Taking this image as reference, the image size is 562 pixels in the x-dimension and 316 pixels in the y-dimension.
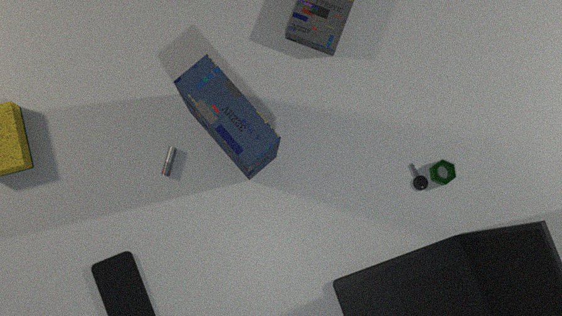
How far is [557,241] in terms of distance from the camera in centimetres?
105.1

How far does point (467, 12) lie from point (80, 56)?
2.299 ft

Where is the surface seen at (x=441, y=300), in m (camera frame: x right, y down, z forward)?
(0.271, 0.241, 1.018)

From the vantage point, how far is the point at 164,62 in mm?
1066

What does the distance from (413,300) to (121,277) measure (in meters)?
0.492

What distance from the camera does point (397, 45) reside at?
108.6 centimetres

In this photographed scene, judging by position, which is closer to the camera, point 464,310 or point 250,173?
point 250,173

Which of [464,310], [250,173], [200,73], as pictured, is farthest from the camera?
[464,310]

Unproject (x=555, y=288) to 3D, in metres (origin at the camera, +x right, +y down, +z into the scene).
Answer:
(0.385, 0.183, 0.844)

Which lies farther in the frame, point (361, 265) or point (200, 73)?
point (361, 265)

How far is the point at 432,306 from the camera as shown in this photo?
3.333 feet

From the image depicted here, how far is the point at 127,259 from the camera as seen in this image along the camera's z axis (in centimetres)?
101.1

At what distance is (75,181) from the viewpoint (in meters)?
1.033

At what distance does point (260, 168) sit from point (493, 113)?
0.432m

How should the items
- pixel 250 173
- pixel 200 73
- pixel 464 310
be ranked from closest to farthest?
pixel 200 73, pixel 250 173, pixel 464 310

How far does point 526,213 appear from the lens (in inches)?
41.57

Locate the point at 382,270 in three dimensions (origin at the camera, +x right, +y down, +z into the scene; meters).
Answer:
(0.173, 0.191, 1.021)

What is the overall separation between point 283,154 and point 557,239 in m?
0.501

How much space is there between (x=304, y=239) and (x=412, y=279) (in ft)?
0.638

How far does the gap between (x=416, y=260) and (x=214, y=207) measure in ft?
1.174

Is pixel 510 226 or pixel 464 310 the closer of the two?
pixel 510 226

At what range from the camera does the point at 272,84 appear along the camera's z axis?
3.504 feet

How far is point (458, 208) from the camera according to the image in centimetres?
105.2
